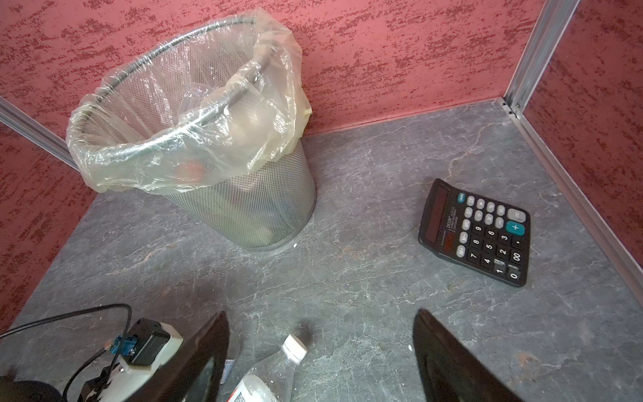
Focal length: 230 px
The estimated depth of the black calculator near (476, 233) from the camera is 34 centimeters.
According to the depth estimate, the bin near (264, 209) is 34 centimeters from the camera.
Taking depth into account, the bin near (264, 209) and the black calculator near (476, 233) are 32 centimeters apart.
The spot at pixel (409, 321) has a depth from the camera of 32 centimeters.
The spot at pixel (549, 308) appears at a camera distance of 29 centimeters.
